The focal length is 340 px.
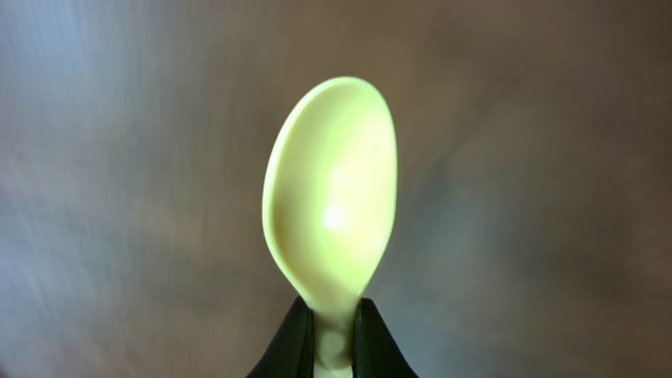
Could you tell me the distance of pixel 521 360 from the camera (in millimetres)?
164

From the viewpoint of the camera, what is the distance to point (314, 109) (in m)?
0.109

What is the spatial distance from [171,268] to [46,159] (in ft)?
0.200

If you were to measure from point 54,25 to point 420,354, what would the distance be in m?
0.196

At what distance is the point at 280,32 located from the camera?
0.129 meters

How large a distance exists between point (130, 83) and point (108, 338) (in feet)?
0.337

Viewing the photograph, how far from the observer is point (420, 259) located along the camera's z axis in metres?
0.150

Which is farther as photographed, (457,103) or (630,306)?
(630,306)

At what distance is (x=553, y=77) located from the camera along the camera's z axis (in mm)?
144

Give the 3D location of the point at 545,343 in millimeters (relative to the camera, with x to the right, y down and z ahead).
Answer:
(104, 76, 164)

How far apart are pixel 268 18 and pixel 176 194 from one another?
0.249 ft

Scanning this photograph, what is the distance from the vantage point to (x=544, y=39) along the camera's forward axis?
0.462ft

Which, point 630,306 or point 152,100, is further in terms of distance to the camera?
point 630,306

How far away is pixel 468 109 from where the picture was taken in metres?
0.142

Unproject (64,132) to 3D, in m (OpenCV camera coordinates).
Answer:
(-0.099, -0.020, 0.125)

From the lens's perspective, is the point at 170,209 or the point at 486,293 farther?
the point at 486,293

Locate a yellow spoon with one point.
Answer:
(331, 200)

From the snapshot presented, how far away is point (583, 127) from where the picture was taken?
0.149 m
